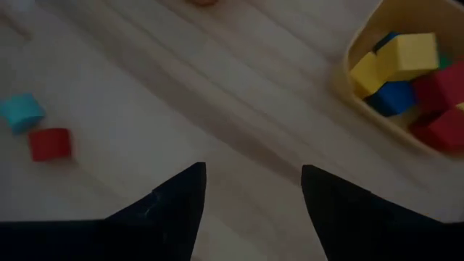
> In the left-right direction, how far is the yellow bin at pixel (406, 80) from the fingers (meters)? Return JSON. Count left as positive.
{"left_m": -0.148}
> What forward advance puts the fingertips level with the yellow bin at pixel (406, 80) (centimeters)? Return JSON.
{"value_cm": 12.4}
